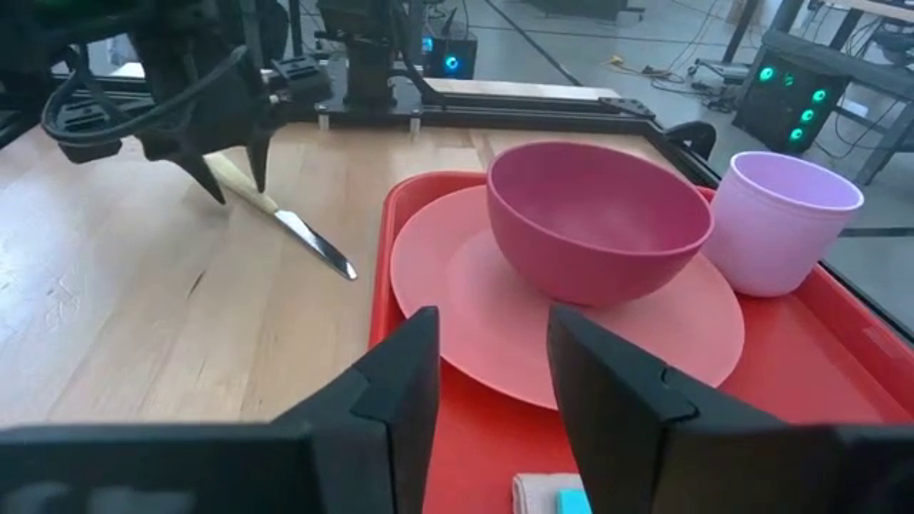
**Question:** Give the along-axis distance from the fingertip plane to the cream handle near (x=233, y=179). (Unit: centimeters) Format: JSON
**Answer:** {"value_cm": 31.6}

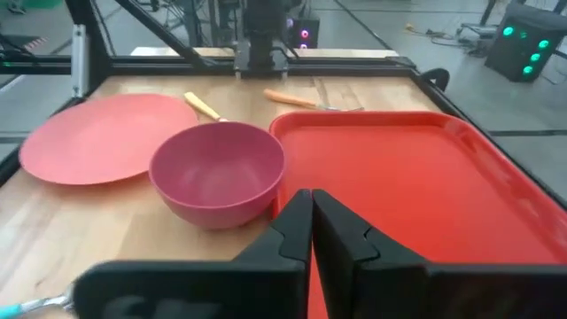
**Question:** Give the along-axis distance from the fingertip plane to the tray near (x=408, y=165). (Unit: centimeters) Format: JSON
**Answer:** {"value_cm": 31.4}

